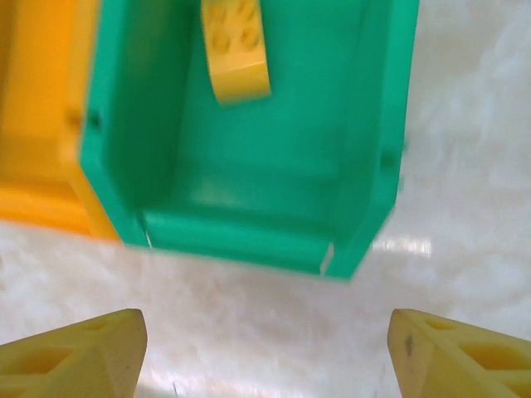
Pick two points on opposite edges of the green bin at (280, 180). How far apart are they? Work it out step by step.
Actual size ≈ 11.9 cm
Edges: (88, 106), (402, 141)
Size in the image = √((402 − 88)² + (141 − 106)²) = 316 px
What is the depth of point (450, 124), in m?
0.190
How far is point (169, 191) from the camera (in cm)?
19.4
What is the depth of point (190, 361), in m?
0.205
